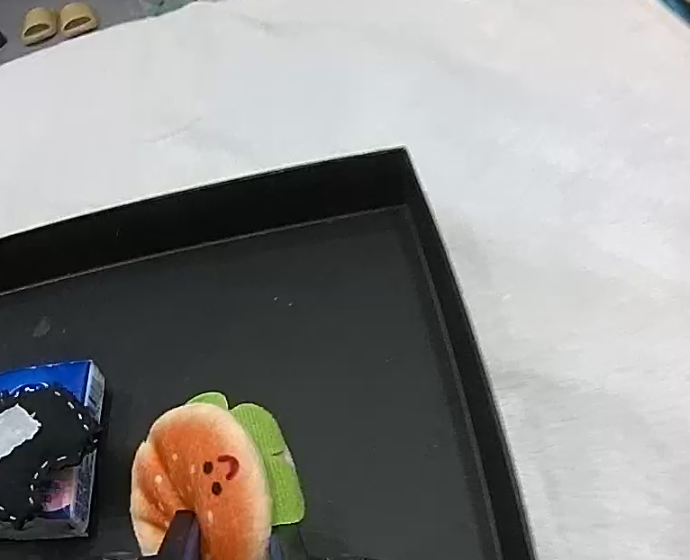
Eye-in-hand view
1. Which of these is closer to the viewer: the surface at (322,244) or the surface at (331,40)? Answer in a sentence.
The nearer to the camera, of the surface at (322,244) and the surface at (331,40), is the surface at (322,244).
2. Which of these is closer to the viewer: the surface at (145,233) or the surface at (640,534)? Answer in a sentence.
The nearer to the camera, of the surface at (145,233) and the surface at (640,534), is the surface at (640,534).
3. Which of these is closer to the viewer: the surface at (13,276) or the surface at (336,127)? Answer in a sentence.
The nearer to the camera, of the surface at (13,276) and the surface at (336,127), is the surface at (13,276).
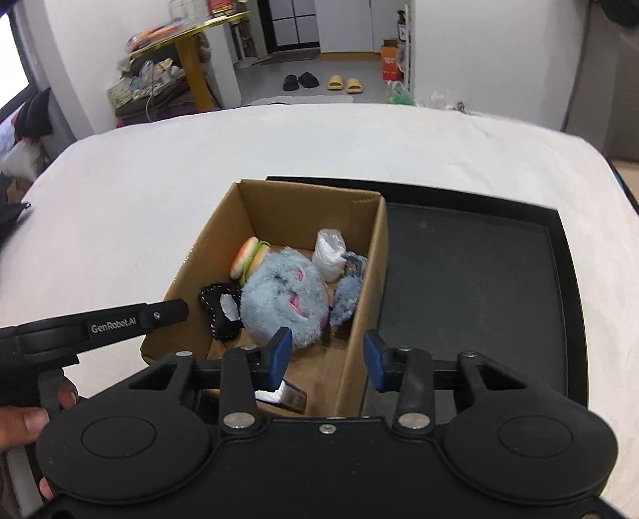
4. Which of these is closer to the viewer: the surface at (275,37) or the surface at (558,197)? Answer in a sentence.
The nearer to the camera, of the surface at (275,37) and the surface at (558,197), is the surface at (558,197).
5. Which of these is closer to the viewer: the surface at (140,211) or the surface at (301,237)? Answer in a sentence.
The nearer to the camera, of the surface at (140,211) and the surface at (301,237), is the surface at (301,237).
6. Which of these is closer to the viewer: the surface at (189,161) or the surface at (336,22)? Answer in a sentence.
The nearer to the camera, of the surface at (189,161) and the surface at (336,22), is the surface at (189,161).
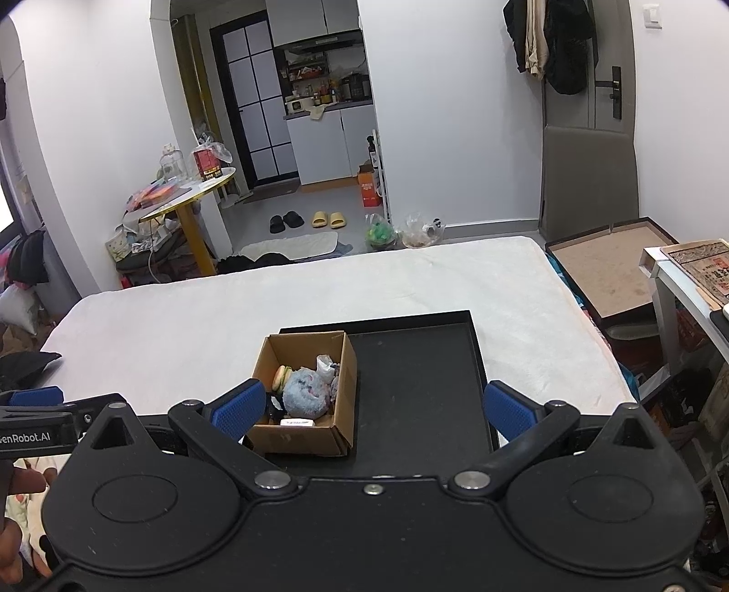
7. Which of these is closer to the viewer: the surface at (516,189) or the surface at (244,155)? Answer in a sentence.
The nearer to the camera, of the surface at (516,189) and the surface at (244,155), is the surface at (516,189).
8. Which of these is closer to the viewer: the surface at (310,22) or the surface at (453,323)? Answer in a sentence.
The nearer to the camera, of the surface at (310,22) and the surface at (453,323), is the surface at (453,323).
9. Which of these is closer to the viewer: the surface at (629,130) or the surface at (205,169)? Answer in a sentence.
The nearer to the camera, of the surface at (629,130) and the surface at (205,169), is the surface at (629,130).
